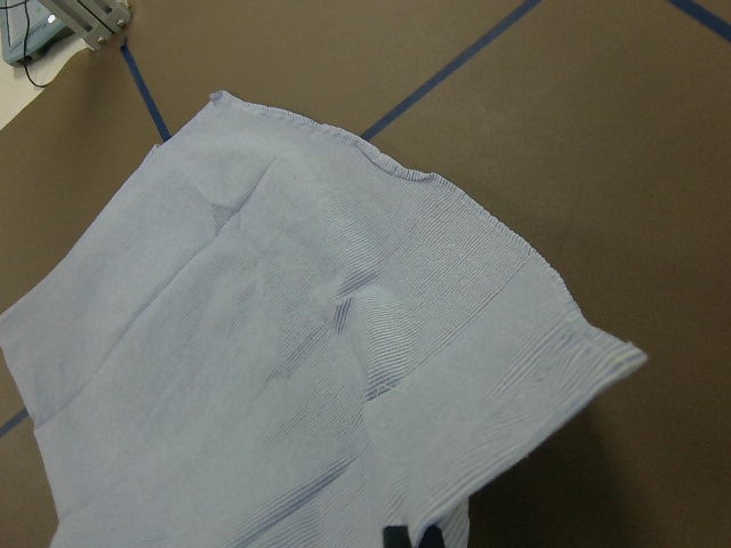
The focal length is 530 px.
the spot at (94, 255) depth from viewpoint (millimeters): 524
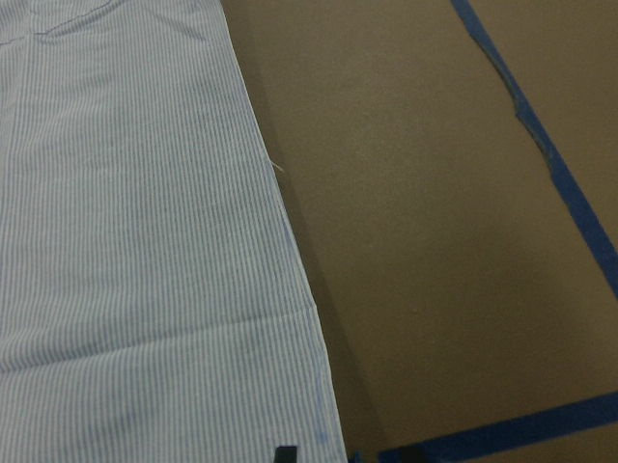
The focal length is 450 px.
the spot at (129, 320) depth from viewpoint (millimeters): 210
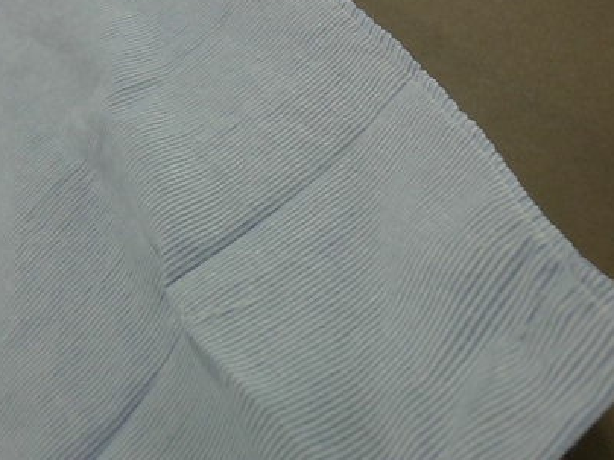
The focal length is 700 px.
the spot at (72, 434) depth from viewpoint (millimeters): 263
